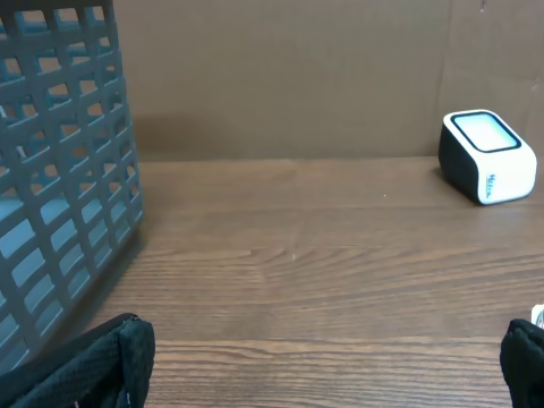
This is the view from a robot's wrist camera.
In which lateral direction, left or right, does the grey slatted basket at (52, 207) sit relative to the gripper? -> left
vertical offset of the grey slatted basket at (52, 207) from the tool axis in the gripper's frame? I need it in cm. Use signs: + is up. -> -4.4
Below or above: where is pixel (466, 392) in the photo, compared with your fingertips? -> below
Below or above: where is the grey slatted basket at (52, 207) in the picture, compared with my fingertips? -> above
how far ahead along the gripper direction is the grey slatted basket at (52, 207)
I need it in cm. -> 16.1
